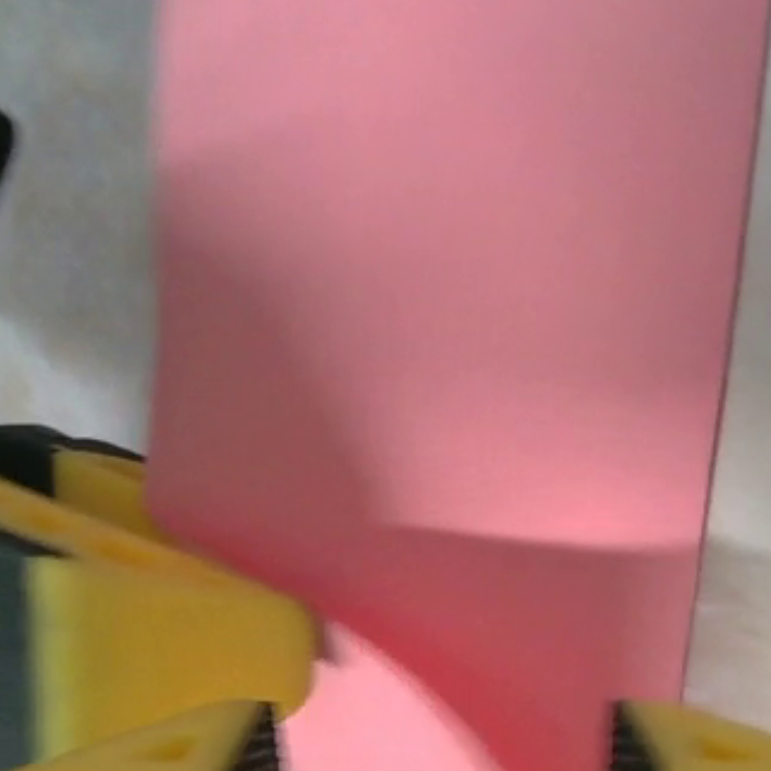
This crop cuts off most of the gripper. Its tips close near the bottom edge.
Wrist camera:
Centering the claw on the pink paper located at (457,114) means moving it 0.3 cm to the right and 4.6 cm up.
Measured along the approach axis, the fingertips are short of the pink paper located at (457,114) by 8.7 cm.
